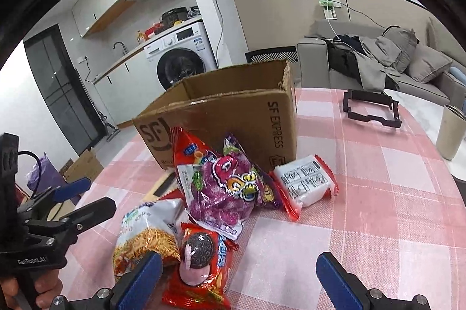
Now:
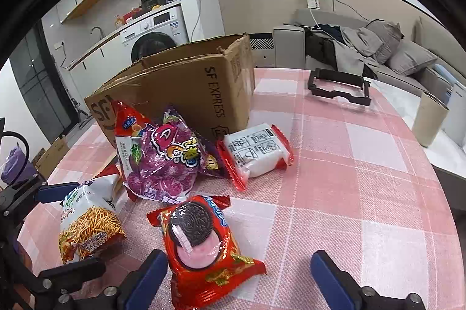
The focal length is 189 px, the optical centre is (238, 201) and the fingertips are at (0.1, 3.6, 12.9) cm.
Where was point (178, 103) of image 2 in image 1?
[236, 131]
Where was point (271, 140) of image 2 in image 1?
[319, 172]
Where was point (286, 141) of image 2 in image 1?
[330, 172]
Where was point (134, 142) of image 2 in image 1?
[195, 169]
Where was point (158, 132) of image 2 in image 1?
[219, 164]
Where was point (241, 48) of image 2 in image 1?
[291, 79]
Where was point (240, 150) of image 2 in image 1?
[293, 183]
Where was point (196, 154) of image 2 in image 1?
[254, 191]
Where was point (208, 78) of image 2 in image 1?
[270, 111]
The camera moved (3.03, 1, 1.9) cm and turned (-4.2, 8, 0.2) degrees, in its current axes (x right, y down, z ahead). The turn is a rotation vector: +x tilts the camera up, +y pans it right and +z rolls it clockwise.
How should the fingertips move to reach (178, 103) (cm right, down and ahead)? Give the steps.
In image 1: (236, 131)
Lens distortion: too large to triangulate
Estimated depth ≈ 15.0 cm
Right of the camera ≈ -5.5 cm
Down from the camera ≈ -9.0 cm
Offset = (right, down, depth) - fingertips = (-5.5, -9.0, 15.0) - (0.1, 3.6, 12.9) = (-5.6, -12.6, 2.1) cm
Between the fingers? no
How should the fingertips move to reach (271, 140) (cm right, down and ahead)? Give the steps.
In image 1: (319, 172)
Lens distortion: too large to triangulate
Estimated depth ≈ 15.9 cm
Right of the camera ≈ 2.9 cm
Down from the camera ≈ -5.5 cm
Offset = (right, down, depth) - fingertips = (2.9, -5.5, 15.9) - (0.1, 3.6, 12.9) = (2.8, -9.1, 3.0) cm
Between the fingers? no
